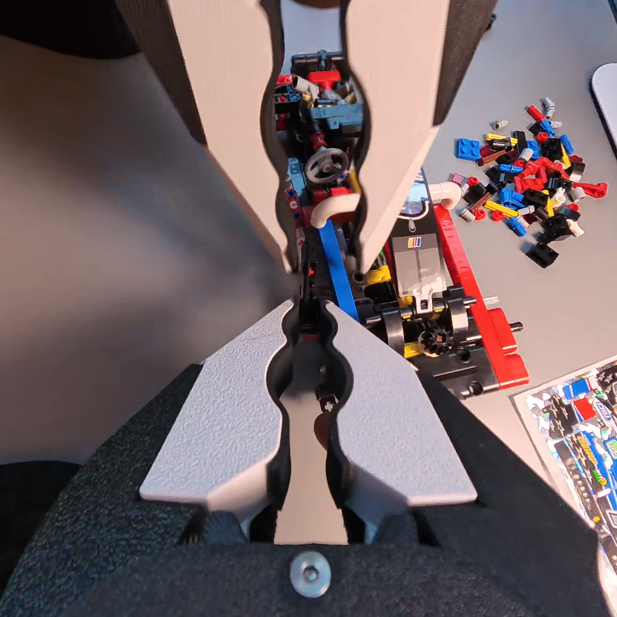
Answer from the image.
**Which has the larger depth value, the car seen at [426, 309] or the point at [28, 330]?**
The point at [28, 330].

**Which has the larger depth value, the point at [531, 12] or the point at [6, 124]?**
The point at [531, 12].

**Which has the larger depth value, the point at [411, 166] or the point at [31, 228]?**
The point at [31, 228].

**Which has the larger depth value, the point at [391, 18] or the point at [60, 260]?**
The point at [60, 260].

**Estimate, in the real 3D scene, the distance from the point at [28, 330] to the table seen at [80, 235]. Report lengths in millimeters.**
63 mm.

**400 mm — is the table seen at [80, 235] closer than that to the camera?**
Yes.

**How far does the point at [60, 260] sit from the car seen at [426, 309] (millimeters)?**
209 mm.

